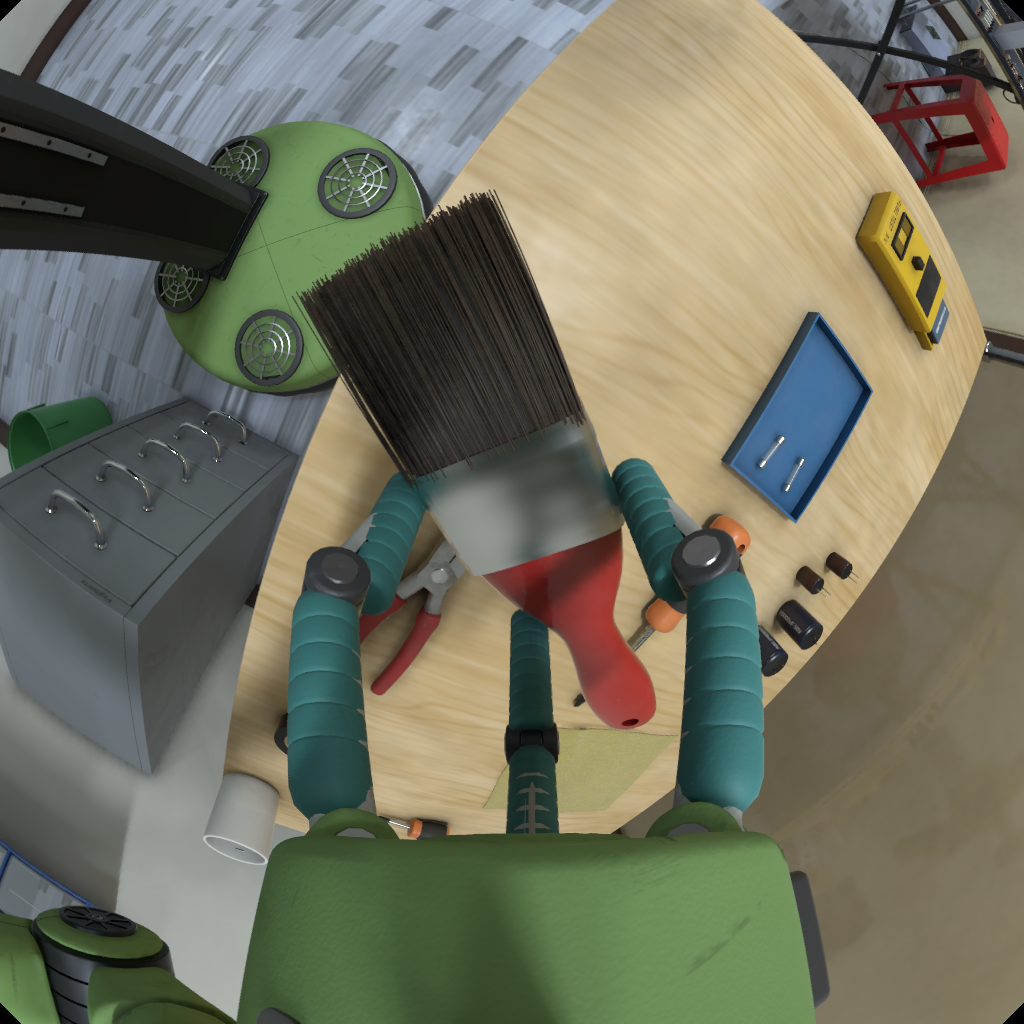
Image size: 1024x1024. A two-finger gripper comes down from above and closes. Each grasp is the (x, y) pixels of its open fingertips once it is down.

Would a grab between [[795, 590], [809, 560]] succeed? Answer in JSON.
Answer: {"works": true}

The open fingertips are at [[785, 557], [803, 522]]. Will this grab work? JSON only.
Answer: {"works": false, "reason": "misses"}

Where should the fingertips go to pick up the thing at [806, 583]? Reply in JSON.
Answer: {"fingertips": [[797, 590], [813, 560]]}

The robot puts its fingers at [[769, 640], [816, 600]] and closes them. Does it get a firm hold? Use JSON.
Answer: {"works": false, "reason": "blocked"}

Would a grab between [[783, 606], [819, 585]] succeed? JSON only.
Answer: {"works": false, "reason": "slips"}

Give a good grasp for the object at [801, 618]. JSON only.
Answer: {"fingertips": [[780, 640], [805, 597]]}

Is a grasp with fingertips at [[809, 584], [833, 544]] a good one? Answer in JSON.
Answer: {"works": false, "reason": "slips"}

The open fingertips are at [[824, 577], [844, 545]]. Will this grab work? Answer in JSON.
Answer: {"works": true}

